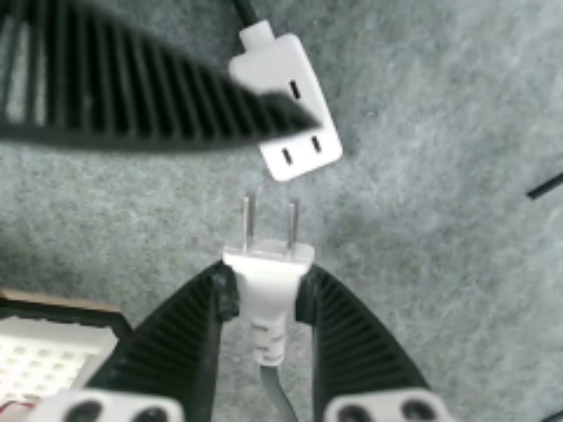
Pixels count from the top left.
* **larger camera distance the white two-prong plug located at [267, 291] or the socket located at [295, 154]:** the socket
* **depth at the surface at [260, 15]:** 14.7 cm
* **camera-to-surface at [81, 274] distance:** 19.0 cm
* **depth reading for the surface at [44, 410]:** 7.0 cm
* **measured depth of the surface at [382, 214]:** 18.0 cm
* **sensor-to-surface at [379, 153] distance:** 16.9 cm
